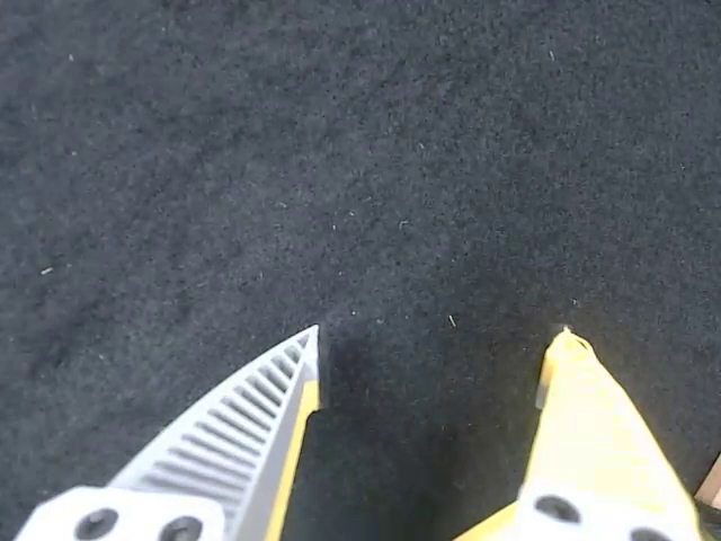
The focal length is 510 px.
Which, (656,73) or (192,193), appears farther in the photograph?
(656,73)

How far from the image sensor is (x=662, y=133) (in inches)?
7.27

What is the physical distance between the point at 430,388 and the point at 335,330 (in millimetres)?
35

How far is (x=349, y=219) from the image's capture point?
154mm

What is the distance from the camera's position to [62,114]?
0.447 feet

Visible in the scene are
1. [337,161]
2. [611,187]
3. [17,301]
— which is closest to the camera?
[17,301]

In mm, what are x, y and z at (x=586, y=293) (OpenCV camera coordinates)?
(80, 10, 173)

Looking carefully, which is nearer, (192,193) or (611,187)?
(192,193)

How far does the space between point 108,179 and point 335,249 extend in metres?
0.065

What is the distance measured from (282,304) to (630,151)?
0.133 meters

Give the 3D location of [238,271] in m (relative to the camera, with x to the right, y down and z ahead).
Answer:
(-0.031, 0.002, 0.145)

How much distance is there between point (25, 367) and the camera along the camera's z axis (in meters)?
0.131

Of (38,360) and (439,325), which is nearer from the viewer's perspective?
(38,360)

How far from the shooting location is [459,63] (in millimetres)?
166

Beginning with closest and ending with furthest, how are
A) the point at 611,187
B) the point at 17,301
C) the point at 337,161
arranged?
the point at 17,301, the point at 337,161, the point at 611,187

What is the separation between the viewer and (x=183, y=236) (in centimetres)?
14.2

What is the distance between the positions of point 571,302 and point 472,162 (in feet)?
0.188

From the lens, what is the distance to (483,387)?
162mm

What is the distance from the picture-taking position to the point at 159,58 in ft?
0.470

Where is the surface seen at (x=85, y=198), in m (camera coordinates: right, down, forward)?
(-0.070, -0.017, 0.137)

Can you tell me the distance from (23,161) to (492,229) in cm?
13.6

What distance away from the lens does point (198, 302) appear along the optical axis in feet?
0.466

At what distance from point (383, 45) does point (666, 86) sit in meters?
0.108
